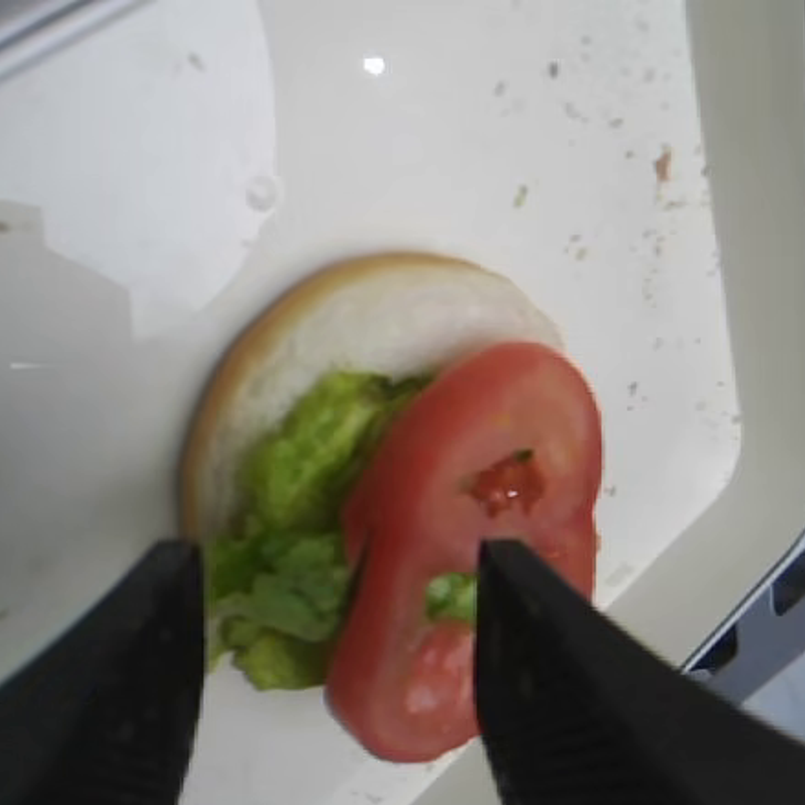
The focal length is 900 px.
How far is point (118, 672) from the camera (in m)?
0.08
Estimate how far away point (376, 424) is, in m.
0.17
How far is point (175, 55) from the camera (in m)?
0.14
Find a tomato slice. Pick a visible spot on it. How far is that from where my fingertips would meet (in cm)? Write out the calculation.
Where the fingertips would meet: at (343, 605), depth ~ 12.1 cm
Tomato slice: at (494, 453), depth ~ 16.3 cm
Ahead = object depth - fingertip depth = 16.3 - 12.1 = 4.2 cm
Right of the fingertips ~ 2.8 cm
Down from the fingertips ~ -1.8 cm
Straight-line distance = sqrt(ahead**2 + right**2 + down**2) = sqrt(4.2**2 + 2.8**2 + (-1.8)**2) = 5.4 cm
